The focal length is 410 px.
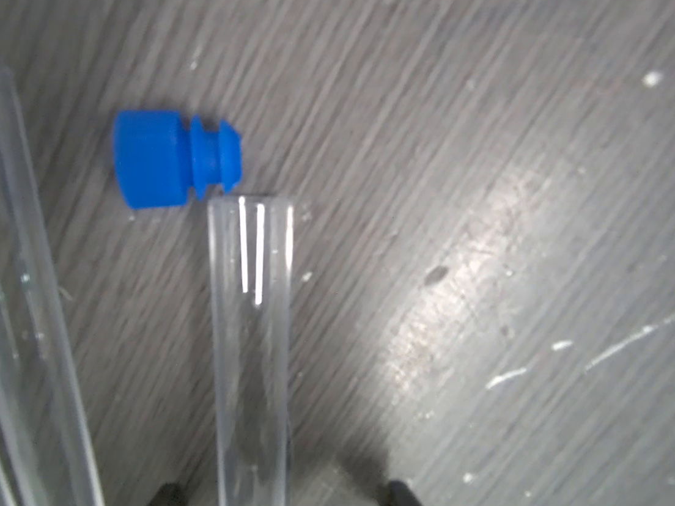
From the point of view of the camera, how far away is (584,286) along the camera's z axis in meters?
0.098

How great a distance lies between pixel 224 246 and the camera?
3.21 inches

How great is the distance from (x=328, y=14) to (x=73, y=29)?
0.047 meters

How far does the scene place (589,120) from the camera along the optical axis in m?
0.091

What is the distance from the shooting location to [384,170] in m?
0.085

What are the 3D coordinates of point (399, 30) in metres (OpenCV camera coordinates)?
(0.010, -0.038, 0.081)

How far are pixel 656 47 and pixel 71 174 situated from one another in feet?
0.372

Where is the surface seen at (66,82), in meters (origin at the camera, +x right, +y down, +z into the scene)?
(-0.051, -0.030, 0.071)

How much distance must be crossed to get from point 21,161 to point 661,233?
0.428 feet

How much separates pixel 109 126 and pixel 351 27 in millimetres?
49

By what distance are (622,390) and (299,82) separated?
0.317 feet

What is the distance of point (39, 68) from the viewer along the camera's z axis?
0.070 meters

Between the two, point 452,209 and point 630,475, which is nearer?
point 452,209

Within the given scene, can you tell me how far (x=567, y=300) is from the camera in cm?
9.8

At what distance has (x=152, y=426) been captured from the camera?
3.38 inches

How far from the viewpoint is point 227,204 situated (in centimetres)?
8.0

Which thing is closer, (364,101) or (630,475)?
(364,101)

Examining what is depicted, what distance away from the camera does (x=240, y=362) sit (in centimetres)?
8.7

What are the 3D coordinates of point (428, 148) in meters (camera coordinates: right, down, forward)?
(0.017, -0.019, 0.086)

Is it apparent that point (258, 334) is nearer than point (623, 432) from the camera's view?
Yes
